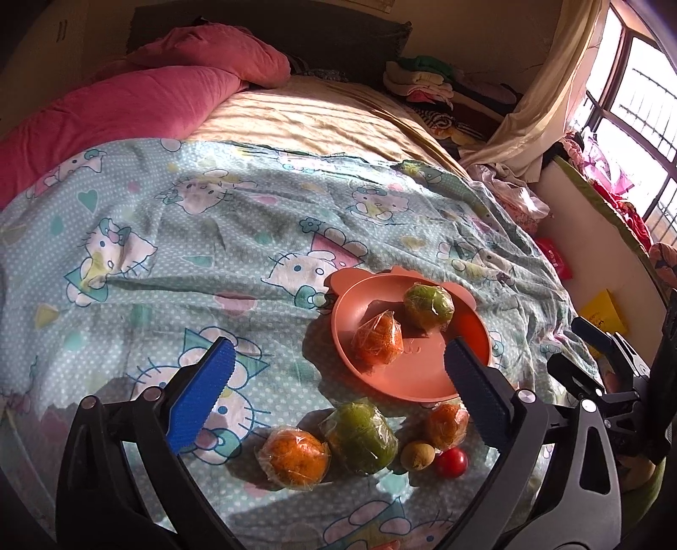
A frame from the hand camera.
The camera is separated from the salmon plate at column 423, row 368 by 21.4 cm.
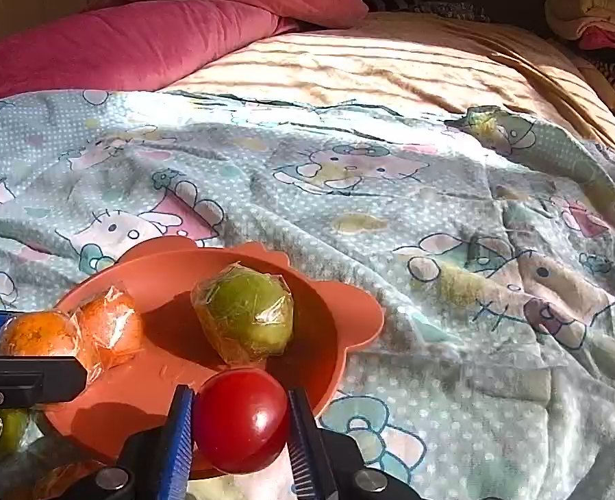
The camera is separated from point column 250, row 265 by 23.0 cm.
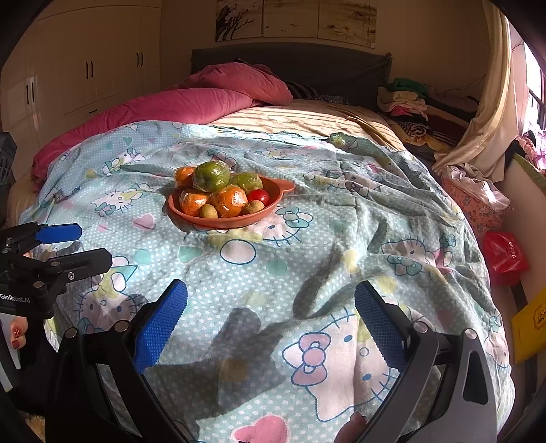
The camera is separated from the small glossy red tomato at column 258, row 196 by 25.6 cm.
